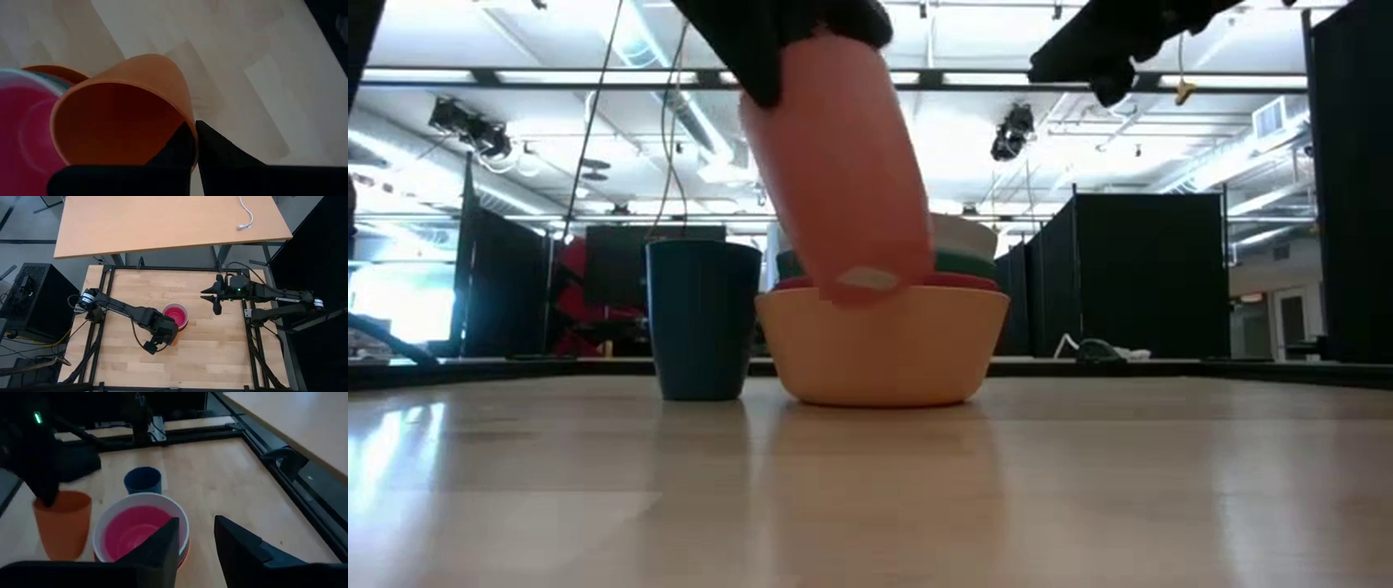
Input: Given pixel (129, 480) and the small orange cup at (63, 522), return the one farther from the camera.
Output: pixel (129, 480)
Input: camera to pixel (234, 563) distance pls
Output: 74 millimeters
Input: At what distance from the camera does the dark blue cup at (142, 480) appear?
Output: 413 millimeters
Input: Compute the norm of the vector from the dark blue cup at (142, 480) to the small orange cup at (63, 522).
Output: 185 millimeters
